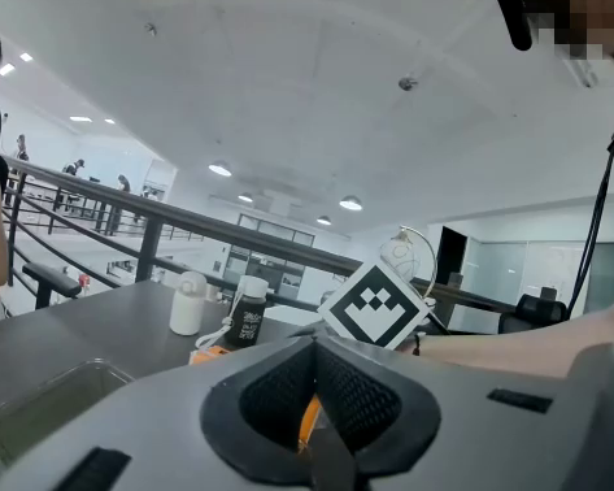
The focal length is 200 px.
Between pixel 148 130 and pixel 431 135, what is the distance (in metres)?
5.31

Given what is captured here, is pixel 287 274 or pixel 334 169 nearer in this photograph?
pixel 334 169

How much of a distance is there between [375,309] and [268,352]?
3.34 inches

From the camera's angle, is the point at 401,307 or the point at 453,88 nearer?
the point at 401,307

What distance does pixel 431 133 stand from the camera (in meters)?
2.57

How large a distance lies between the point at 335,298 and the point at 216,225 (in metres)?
0.68

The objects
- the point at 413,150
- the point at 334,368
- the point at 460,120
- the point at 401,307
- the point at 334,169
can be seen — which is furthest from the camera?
the point at 334,169

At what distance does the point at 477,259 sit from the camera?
141.01 inches

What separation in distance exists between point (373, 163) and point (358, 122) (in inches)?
40.70

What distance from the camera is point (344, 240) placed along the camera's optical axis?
6.55 metres

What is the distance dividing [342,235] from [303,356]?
6.68m

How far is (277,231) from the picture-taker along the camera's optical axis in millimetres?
6446

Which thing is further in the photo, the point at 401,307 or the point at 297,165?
the point at 297,165

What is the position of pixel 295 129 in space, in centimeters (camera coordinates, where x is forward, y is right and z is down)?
(343.8, -24.0, -223.8)

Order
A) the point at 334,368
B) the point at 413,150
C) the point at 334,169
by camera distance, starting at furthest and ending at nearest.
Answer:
the point at 334,169
the point at 413,150
the point at 334,368

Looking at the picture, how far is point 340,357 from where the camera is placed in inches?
3.36

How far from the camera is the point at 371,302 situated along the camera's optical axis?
13.8cm

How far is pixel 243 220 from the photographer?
6332mm

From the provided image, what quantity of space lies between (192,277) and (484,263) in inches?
201.53

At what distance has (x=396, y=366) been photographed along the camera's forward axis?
6.9cm

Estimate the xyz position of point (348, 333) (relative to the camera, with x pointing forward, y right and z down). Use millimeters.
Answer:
(137, 30, 65)

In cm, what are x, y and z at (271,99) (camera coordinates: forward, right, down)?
(288.0, -62.3, -250.6)

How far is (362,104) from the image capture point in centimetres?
255.4
